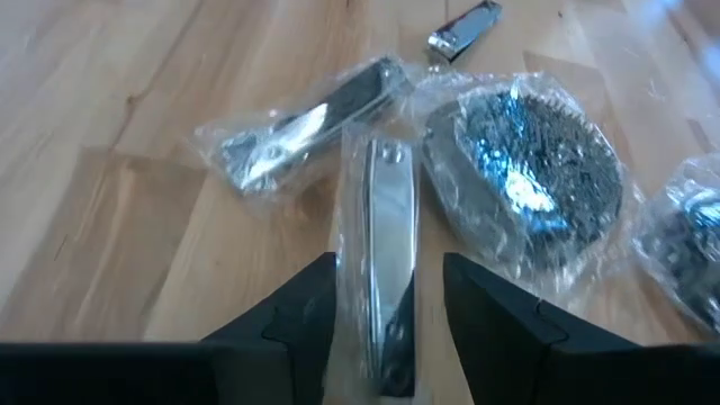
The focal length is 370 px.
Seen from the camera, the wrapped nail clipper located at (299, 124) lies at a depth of 13 cm.
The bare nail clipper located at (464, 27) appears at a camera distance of 18 cm.
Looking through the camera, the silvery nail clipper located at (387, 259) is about 11 cm away.
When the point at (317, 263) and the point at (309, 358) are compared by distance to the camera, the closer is the point at (309, 358).
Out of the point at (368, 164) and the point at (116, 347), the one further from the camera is the point at (368, 164).
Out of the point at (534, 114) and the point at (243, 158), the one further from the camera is the point at (534, 114).
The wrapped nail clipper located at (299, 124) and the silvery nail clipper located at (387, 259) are 6 cm apart.
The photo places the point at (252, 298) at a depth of 10 cm.
